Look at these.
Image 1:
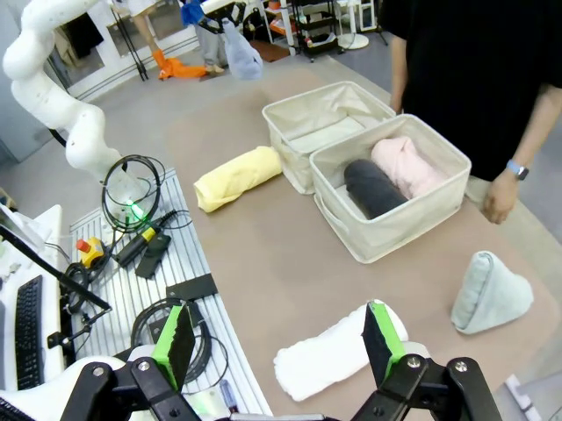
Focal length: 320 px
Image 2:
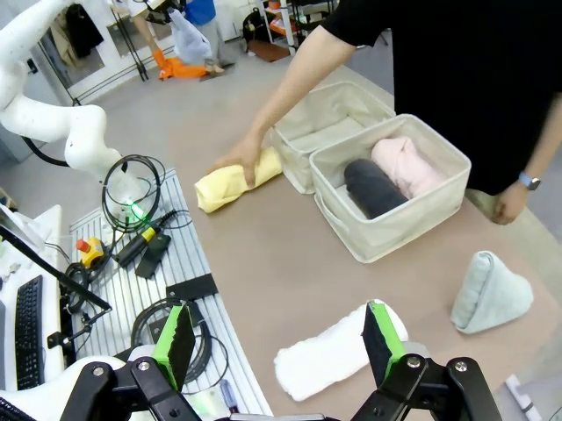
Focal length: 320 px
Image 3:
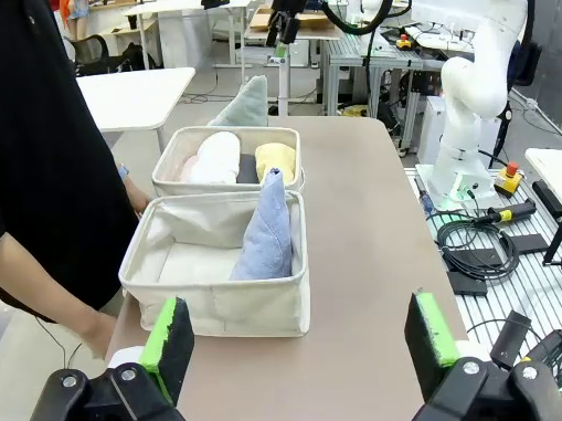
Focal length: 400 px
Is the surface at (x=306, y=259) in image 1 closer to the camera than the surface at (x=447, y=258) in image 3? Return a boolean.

True

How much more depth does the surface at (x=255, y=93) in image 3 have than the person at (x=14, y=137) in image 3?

50.8 cm.

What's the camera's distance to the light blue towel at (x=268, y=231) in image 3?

62.0 cm.

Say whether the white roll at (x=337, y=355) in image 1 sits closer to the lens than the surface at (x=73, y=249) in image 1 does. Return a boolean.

True

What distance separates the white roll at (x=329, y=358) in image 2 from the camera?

46.5 cm.

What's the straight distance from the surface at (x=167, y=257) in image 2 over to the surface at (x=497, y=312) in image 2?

85.6 cm.

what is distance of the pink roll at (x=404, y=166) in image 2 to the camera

65.3 cm.

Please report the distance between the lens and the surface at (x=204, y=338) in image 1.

73.6 cm.

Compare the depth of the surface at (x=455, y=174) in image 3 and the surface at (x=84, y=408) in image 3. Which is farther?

The surface at (x=455, y=174) in image 3.

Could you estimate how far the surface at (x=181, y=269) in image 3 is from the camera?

72.0 cm.

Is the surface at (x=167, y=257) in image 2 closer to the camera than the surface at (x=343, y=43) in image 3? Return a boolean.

True

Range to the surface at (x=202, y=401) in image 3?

52.9 cm.

